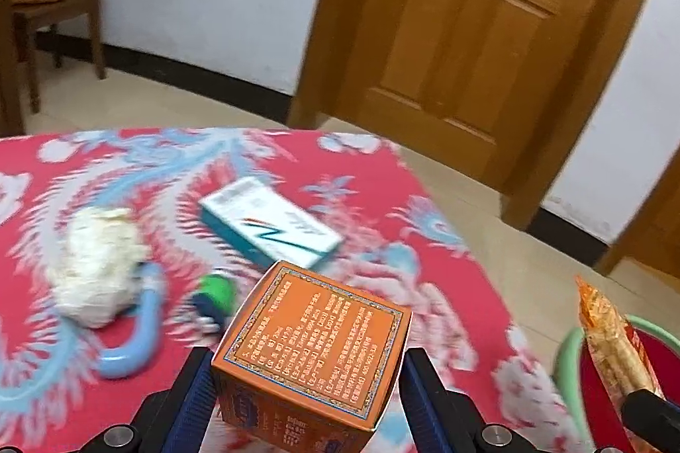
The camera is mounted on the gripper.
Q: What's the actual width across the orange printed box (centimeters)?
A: 4.9 centimetres
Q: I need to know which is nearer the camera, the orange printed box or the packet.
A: the orange printed box
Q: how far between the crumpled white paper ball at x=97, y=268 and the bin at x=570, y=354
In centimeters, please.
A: 36.3 centimetres
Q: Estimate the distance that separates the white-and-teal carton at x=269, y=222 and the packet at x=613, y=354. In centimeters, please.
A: 21.7 centimetres
